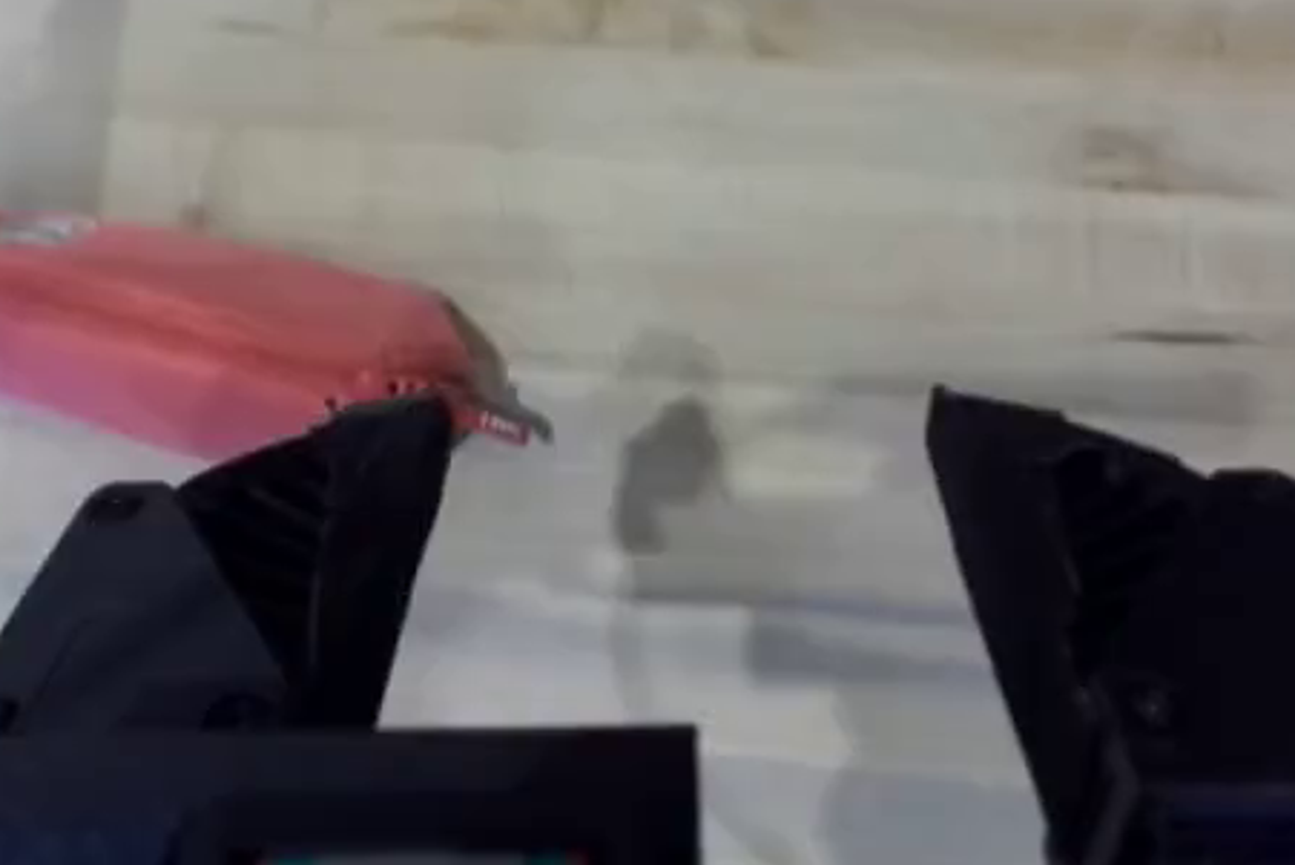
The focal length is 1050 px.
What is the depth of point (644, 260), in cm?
43.0
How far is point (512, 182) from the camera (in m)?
0.437
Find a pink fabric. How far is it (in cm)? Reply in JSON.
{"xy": [193, 340], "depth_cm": 35.2}
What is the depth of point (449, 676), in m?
0.420
